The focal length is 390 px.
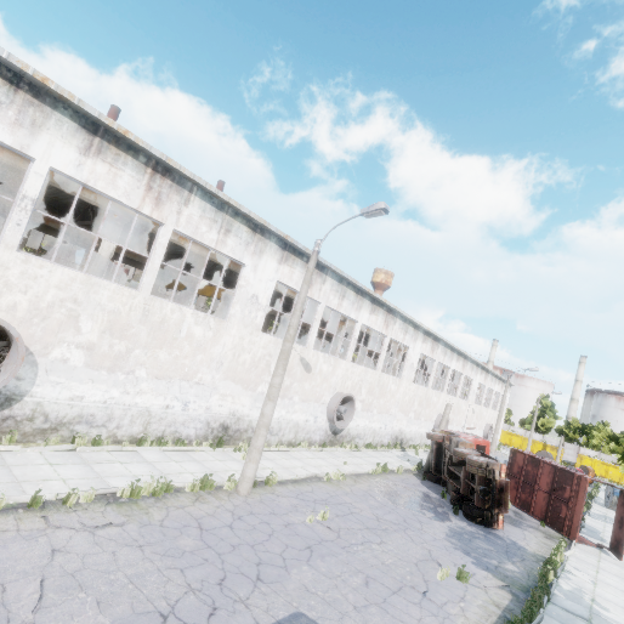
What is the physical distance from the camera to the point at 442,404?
3783 cm

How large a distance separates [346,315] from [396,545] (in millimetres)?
13411

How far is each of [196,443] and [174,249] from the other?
1838cm

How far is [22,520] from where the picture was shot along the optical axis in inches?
317

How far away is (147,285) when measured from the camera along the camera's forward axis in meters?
14.0

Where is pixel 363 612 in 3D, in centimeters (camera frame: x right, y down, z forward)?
(111, 642, 823)

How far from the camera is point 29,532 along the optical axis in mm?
7727

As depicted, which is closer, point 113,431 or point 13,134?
point 13,134

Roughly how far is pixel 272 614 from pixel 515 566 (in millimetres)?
10330

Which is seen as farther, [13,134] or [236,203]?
[236,203]

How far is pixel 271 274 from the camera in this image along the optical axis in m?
18.4

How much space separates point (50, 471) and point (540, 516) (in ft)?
75.3

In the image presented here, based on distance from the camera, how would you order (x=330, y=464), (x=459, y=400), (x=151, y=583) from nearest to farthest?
(x=151, y=583), (x=330, y=464), (x=459, y=400)

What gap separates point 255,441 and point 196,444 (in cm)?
458

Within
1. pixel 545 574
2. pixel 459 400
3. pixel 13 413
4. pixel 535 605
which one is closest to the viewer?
pixel 535 605

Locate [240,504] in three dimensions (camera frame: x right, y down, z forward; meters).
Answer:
(-2.17, 5.91, 11.89)

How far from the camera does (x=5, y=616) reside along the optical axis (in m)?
5.68

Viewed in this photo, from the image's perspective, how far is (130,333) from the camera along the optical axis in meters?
13.8

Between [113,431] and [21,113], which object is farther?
[113,431]

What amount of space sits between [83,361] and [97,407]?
68.4 inches

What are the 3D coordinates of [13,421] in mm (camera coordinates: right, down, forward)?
(-8783, 3254, 11555)

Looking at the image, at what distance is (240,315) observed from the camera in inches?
685

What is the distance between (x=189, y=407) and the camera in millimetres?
16055
